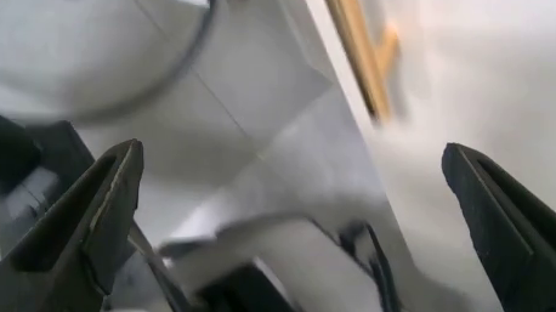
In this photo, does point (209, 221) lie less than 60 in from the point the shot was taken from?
yes

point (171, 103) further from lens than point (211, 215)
no

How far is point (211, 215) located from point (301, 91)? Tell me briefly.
distance from point (211, 215) to point (301, 91) is roughly 14.4 in

